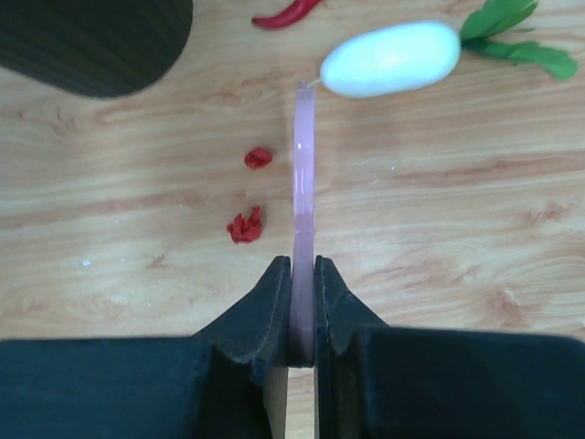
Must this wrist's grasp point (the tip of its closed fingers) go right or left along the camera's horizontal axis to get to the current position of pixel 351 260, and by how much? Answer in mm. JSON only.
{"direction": "right", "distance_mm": 63}

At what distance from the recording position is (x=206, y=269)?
403 millimetres

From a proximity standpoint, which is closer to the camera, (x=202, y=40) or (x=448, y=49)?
(x=448, y=49)

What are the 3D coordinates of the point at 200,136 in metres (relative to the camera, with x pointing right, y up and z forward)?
(-0.094, 0.085, 0.402)

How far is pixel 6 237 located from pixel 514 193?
0.524m

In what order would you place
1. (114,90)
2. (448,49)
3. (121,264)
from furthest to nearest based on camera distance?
1. (121,264)
2. (114,90)
3. (448,49)

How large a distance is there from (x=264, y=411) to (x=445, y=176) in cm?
37.4

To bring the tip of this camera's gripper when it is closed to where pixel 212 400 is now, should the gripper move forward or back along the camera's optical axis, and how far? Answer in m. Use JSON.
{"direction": "back", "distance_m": 0.112}

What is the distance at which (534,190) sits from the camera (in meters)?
0.386

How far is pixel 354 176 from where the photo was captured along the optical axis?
0.395 metres

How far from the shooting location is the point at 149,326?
40.6 cm

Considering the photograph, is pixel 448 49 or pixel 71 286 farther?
pixel 71 286

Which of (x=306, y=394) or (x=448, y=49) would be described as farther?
(x=306, y=394)

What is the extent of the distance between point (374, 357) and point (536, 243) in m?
0.427

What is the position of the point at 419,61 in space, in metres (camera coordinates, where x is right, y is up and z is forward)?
(0.113, 0.140, 0.344)

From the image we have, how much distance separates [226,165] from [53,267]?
0.688 ft

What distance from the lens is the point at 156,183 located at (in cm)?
40.5

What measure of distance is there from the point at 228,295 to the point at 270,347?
0.343 meters

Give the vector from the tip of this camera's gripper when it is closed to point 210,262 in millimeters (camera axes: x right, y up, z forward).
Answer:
(-80, -27, 253)

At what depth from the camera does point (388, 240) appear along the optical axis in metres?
0.393

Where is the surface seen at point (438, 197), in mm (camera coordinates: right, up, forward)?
(147, 23, 391)

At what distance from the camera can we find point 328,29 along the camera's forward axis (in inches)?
15.54

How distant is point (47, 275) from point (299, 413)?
0.977 feet

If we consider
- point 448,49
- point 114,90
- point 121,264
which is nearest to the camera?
point 448,49

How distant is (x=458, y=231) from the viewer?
39.0 centimetres

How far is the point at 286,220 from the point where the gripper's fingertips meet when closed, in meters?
0.250

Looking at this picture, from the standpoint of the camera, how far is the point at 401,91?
1.234ft
